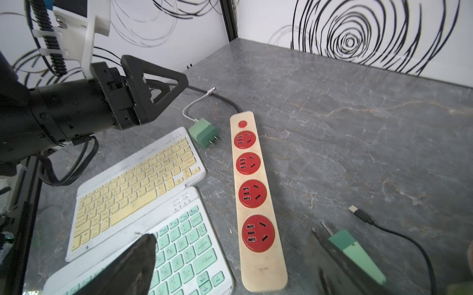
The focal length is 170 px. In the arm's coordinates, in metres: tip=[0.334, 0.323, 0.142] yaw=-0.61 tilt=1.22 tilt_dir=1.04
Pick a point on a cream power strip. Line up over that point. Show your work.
Cream power strip: at (252, 194)
Where the gripper would land: (252, 271)
Offset right in the picture ≈ 0.006 m
Offset up in the picture ≈ 0.075 m
Picture right, in the arm's axes = (cos(yaw), sin(yaw)) = (cos(-0.61), sin(-0.61)) = (0.820, -0.573)
Picture up, in the arm's axes = (-sin(yaw), cos(yaw)) = (0.573, 0.820)
Move = offset right · picture right + offset up · picture up = 0.006 · (0.820, -0.573) + 0.075 · (0.573, 0.820) = (0.048, 0.058) m
Target = tip + move = (0.334, 0.323) + (0.048, 0.058) = (0.382, 0.381) m
Length of the move = √(0.048² + 0.058²) = 0.075 m
Lined up before moving (within 0.02 m)? 0.075 ≥ 0.02, so no
